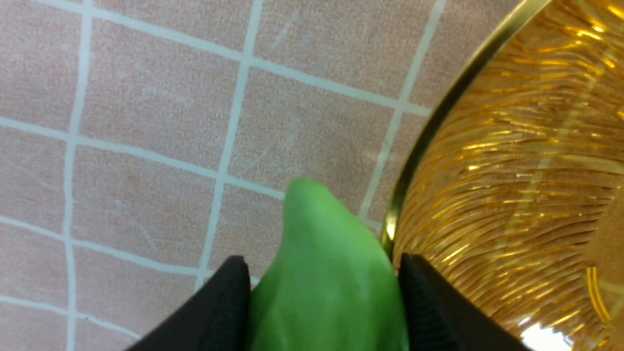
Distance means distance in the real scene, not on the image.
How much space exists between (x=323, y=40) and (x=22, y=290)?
0.512 ft

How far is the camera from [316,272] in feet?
0.324

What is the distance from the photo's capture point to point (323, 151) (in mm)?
142

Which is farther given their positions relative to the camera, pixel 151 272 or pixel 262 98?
pixel 151 272

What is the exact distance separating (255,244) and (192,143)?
0.139 ft

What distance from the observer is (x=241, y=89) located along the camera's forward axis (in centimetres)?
13.6

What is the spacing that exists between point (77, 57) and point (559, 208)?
0.509ft

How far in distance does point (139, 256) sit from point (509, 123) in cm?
13.5

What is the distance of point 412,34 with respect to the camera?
0.410 ft

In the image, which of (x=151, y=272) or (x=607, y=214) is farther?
(x=151, y=272)

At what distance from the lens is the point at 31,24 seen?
0.133 metres

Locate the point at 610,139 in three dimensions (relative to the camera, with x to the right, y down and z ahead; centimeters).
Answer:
(8.5, -1.2, 12.7)

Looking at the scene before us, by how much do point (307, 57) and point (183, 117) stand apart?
0.044 m

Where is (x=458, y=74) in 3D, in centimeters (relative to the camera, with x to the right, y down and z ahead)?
(4.1, -3.1, 12.7)

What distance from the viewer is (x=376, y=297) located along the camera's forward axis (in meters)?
0.098

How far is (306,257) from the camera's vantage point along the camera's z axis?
101 mm

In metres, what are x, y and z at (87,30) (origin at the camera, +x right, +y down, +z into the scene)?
(-0.067, -0.045, 0.132)

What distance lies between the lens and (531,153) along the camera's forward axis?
0.129 meters

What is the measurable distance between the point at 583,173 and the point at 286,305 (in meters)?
0.097

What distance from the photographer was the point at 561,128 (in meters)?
0.127
